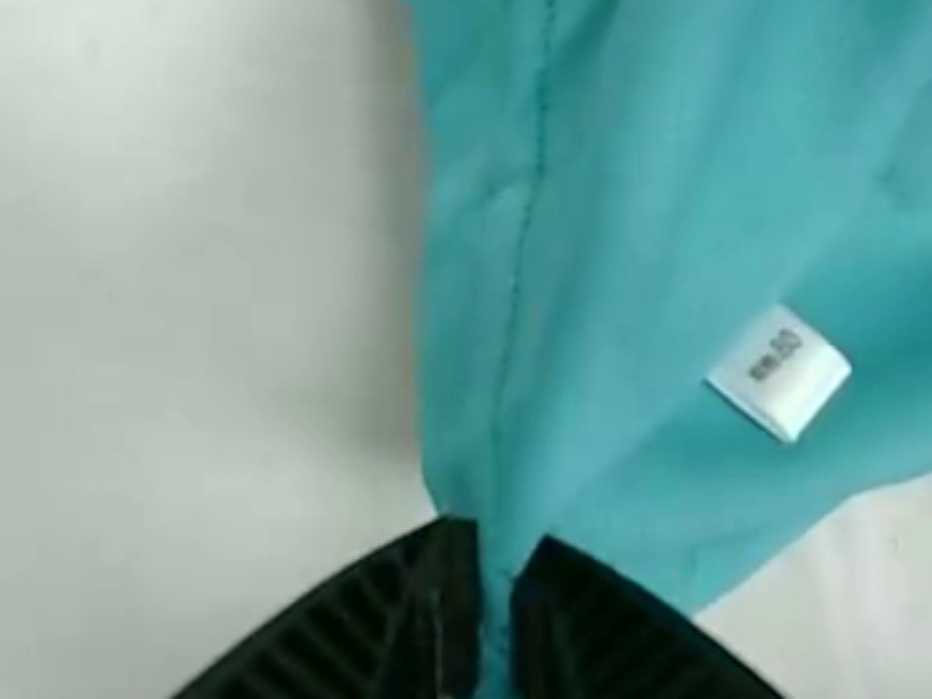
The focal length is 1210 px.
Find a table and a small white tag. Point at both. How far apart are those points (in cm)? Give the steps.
Table: pixel (20, 148), depth ≈ 19.4 cm
Small white tag: pixel (780, 368), depth ≈ 17.0 cm
Gap in the image plane ≈ 12.2 cm
Depth gap = 19.4 - 17.0 = 2.4 cm
Total distance = sqrt(gap in the image plane^2 + depth gap^2) = sqrt(12.2^2 + 2.4^2) = 12.4 cm
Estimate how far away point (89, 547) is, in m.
0.22
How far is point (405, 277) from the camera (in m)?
0.19
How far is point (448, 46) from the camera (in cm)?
17.0
